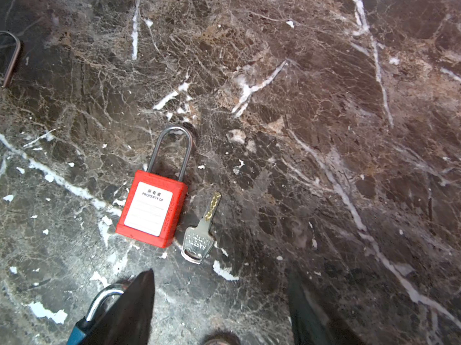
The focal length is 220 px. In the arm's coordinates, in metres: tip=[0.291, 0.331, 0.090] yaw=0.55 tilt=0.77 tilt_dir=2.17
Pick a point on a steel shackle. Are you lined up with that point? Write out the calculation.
Steel shackle: at (171, 128)
Spot straight below the gripper: (222, 258)
Offset right in the picture: about -0.041 m
Offset up in the picture: about 0.096 m
Picture right, in the arm's axes = (cos(yaw), sin(yaw)) = (cos(0.55), sin(0.55)) = (0.853, 0.523)
Picture up, in the arm's axes = (-sin(yaw), cos(yaw)) = (-0.523, 0.853)
Move = offset right * picture right + offset up * picture up = -0.041 * (0.853, 0.523) + 0.096 * (-0.523, 0.853) = (-0.085, 0.060) m
Target = tip + move = (0.291, 0.331) + (-0.085, 0.060) = (0.206, 0.391) m
Length of the move = sqrt((-0.085)^2 + 0.060^2) = 0.104 m
Lined up (within 0.02 m)? 0.104 >= 0.02, so no
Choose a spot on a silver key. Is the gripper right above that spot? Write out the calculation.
Silver key: at (199, 241)
Spot straight below the gripper: (222, 258)
Offset right in the picture: about -0.017 m
Offset up in the picture: about 0.012 m
Picture right, in the arm's axes = (cos(yaw), sin(yaw)) = (cos(0.55), sin(0.55)) = (0.853, 0.523)
Picture up, in the arm's axes = (-sin(yaw), cos(yaw)) = (-0.523, 0.853)
Move = offset right * picture right + offset up * picture up = -0.017 * (0.853, 0.523) + 0.012 * (-0.523, 0.853) = (-0.021, 0.001) m
Target = tip + move = (0.291, 0.331) + (-0.021, 0.001) = (0.270, 0.332) m
Length of the move = sqrt((-0.021)^2 + 0.001^2) = 0.021 m
Lined up (within 0.02 m)? 0.021 >= 0.02, so no
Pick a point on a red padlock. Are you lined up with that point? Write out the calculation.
Red padlock: at (154, 204)
Spot straight below the gripper: (222, 258)
Offset right in the picture: about -0.049 m
Offset up in the picture: about 0.037 m
Picture right, in the arm's axes = (cos(yaw), sin(yaw)) = (cos(0.55), sin(0.55)) = (0.853, 0.523)
Picture up, in the arm's axes = (-sin(yaw), cos(yaw)) = (-0.523, 0.853)
Move = offset right * picture right + offset up * picture up = -0.049 * (0.853, 0.523) + 0.037 * (-0.523, 0.853) = (-0.061, 0.006) m
Target = tip + move = (0.291, 0.331) + (-0.061, 0.006) = (0.230, 0.337) m
Length of the move = sqrt((-0.061)^2 + 0.006^2) = 0.061 m
Lined up (within 0.02 m)? 0.061 >= 0.02, so no
